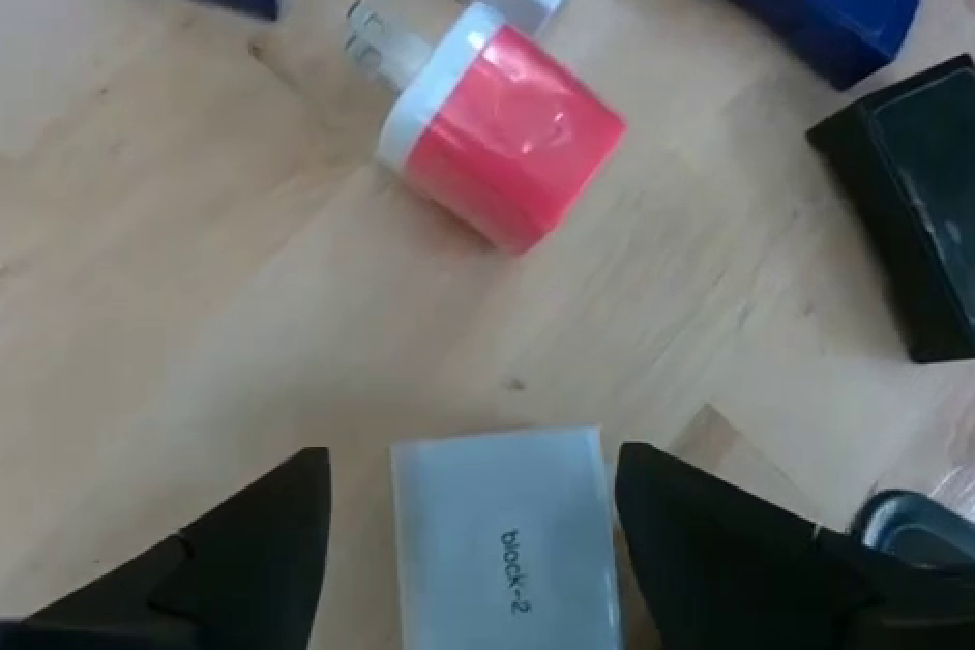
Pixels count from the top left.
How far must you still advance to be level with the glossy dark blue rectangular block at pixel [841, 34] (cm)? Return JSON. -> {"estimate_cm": 7}
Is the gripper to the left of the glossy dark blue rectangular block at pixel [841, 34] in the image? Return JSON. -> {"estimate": true}
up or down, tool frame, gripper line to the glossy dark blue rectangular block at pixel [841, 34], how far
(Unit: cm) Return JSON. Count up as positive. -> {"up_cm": 7}
